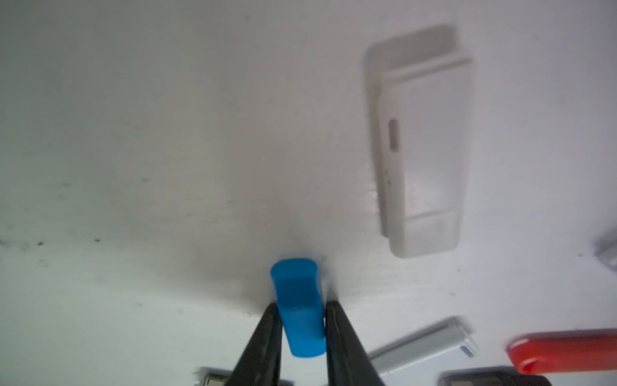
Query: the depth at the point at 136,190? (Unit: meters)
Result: 0.066 m
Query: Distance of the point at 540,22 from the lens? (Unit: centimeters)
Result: 4.4 cm
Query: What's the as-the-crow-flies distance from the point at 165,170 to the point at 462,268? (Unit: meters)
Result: 0.106 m
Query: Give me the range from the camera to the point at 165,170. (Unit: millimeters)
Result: 63 mm
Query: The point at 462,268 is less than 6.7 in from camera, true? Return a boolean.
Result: True
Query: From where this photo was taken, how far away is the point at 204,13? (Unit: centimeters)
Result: 4.5 cm
